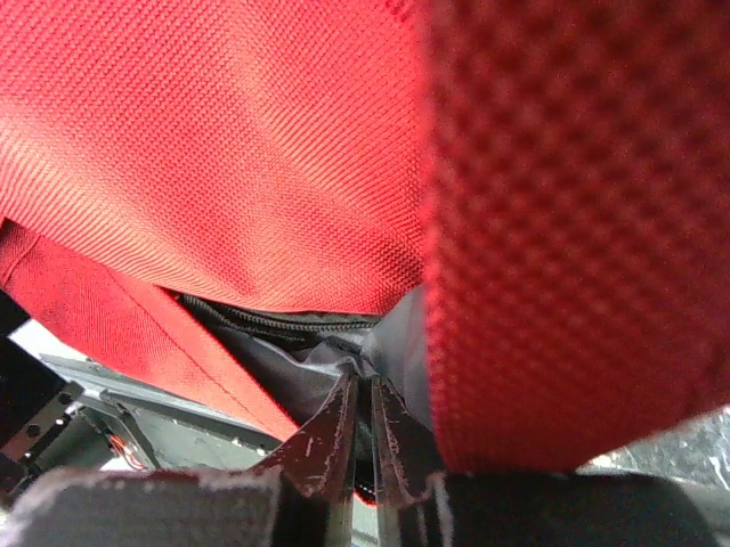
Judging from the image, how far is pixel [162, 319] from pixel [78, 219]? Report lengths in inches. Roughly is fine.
roughly 3 inches
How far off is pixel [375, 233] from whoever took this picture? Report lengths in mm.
roughly 108 millimeters
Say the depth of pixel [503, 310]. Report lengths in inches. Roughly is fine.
roughly 2 inches
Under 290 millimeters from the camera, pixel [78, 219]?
yes
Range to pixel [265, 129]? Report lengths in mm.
roughly 97 millimeters
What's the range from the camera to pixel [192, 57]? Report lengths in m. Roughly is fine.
roughly 0.09 meters
